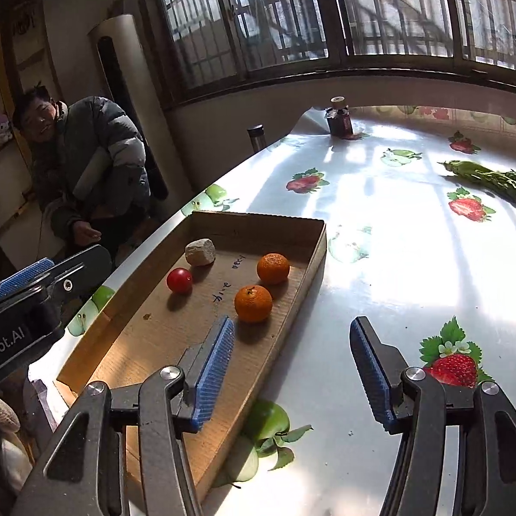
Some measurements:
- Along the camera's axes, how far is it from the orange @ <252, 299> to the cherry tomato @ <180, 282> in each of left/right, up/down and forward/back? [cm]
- left by 8.9cm, up by 0.9cm, forward by 4.7cm
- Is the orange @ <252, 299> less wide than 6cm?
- yes
